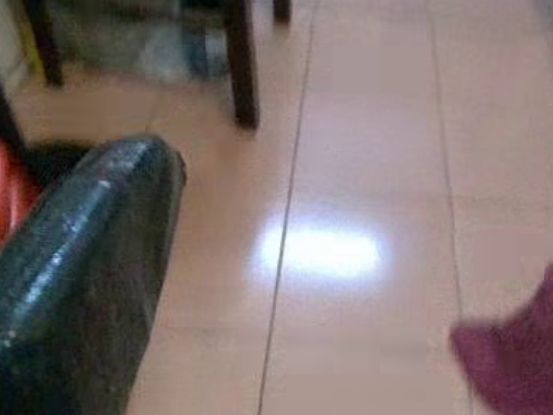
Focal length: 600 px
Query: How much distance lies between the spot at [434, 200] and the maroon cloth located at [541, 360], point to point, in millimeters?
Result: 310 mm
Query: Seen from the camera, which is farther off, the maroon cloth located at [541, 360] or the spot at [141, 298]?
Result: the maroon cloth located at [541, 360]
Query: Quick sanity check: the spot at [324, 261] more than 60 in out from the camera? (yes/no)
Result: no
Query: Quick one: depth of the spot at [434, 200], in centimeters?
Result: 102.4 cm
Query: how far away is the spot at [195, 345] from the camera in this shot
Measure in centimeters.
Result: 87.2 cm
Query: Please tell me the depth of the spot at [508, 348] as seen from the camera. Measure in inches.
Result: 34.1 in
